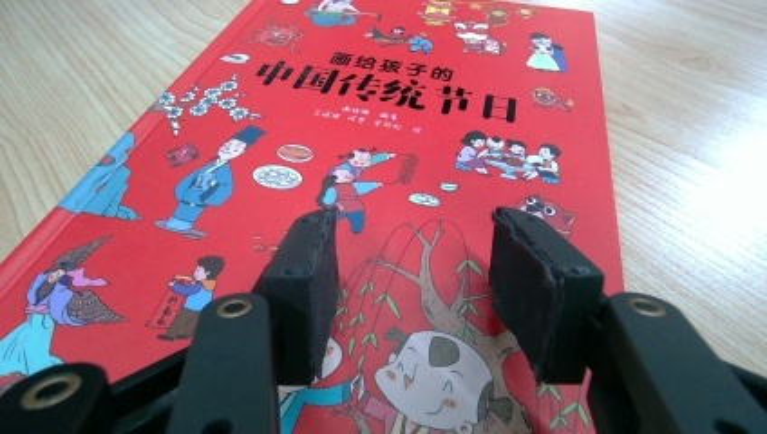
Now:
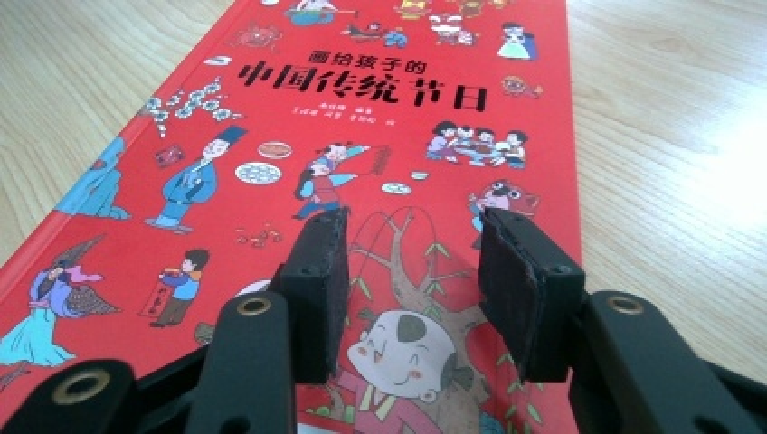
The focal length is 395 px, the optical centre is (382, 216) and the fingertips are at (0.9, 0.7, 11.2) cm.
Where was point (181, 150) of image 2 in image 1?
[195, 150]
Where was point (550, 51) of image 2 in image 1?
[580, 64]
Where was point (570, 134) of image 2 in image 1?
[605, 150]
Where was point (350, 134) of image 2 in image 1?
[374, 140]
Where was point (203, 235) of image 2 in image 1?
[217, 241]
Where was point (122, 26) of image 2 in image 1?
[134, 19]
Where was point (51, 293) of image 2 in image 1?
[51, 298]
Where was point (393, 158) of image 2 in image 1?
[420, 167]
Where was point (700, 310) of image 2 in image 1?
[748, 343]
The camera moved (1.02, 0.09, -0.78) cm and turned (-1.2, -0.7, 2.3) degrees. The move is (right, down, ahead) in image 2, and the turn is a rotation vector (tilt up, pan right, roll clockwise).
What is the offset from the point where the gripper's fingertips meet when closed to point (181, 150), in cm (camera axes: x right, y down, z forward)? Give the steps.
Same point in image 1: (195, 150)
Lens distortion: small
Corrected for the turn = (195, 150) rotated by (1.2, 0.7, -2.3) degrees = (198, 149)
Shift in x = 198 − 181 = 17 px
Pixels from centre = 198 − 382 = -184 px
Depth = (focal length × move right − pixels from centre × move ahead) ÷ shift = (395 × 1.02 − (-184) × (-0.78)) ÷ 17 = (402.9 − 143.52) ÷ 17 = 259.38 ÷ 17 = 15.3 cm
Right of the camera = (x − centre x) × depth ÷ focal length = (181 − 382) × 15.3 ÷ 395 = -7.8 cm
Down from the camera = (y − centre y) × depth ÷ focal length = (150 − 216) × 15.3 ÷ 395 = -2.6 cm
From the fingertips = (right, down, depth) − fingertips = (-7.8, -2.6, 15.3) − (0.9, 0.7, 11.2) = (-8.7, -3.3, 4.1) cm
Between the fingers? no
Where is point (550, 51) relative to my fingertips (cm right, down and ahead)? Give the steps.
Same point in image 1: (580, 64)
Lens distortion: small
Corrected for the turn = (580, 64) rotated by (1.2, 0.7, -2.3) degrees = (581, 45)
Shift in x = 581 − 550 = 31 px
Pixels from centre = 581 − 382 = 199 px
Depth = (focal length × move right − pixels from centre × move ahead) ÷ shift = (395 × 1.02 − 199 × (-0.78)) ÷ 31 = (402.9 − (-155.22)) ÷ 31 = 558.12 ÷ 31 = 18.0 cm
Right of the camera = (x − centre x) × depth ÷ focal length = (550 − 382) × 18.0 ÷ 395 = 7.7 cm
Down from the camera = (y − centre y) × depth ÷ focal length = (51 − 216) × 18.0 ÷ 395 = -7.5 cm
From the fingertips = (right, down, depth) − fingertips = (7.7, -7.5, 18.0) − (0.9, 0.7, 11.2) = (6.8, -8.2, 6.8) cm
Between the fingers? no
